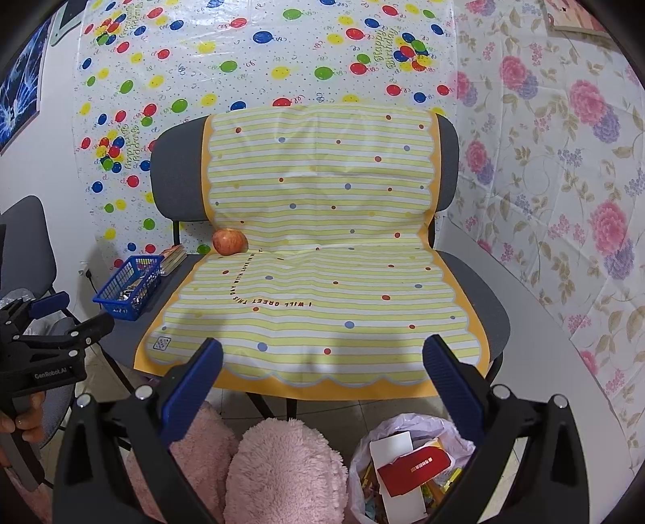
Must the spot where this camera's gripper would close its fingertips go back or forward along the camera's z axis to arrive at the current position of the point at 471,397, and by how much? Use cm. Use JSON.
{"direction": "back", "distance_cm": 6.6}

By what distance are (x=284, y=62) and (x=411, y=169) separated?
46.9cm

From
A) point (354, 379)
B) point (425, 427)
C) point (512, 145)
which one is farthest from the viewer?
point (512, 145)

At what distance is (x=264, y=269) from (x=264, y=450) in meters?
0.36

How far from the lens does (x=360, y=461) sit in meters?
0.36

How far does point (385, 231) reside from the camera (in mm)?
621

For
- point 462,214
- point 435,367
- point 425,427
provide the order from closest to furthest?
point 435,367
point 425,427
point 462,214

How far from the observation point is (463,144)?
67.5 centimetres

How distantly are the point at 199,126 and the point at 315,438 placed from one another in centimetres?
70.1

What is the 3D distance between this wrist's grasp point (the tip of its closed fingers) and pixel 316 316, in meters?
0.26

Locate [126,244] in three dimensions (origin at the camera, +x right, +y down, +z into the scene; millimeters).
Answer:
(-740, -106, 723)

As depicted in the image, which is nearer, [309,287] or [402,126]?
[309,287]

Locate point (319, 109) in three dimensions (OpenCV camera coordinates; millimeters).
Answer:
(-6, -382, 493)

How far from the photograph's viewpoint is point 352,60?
0.53 meters

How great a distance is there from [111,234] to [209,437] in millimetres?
849

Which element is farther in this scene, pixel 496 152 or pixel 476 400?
pixel 496 152

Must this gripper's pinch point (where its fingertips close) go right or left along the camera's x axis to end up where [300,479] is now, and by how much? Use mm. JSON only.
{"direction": "left", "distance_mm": 23}

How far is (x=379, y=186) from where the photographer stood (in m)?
0.55

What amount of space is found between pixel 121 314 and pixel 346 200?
55.5cm

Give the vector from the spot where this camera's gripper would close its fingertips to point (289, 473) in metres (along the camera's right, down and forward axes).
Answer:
(-0.035, 0.175, 0.066)

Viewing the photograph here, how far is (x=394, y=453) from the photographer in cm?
36.5

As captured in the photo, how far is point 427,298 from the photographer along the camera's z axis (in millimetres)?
427

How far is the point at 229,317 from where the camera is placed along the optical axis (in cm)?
39.0

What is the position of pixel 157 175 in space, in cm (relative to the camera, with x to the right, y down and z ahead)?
(-45.4, -26.6, 54.0)

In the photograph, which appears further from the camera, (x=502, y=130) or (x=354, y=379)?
(x=502, y=130)

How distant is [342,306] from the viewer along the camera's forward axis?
413mm

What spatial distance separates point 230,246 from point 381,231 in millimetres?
382
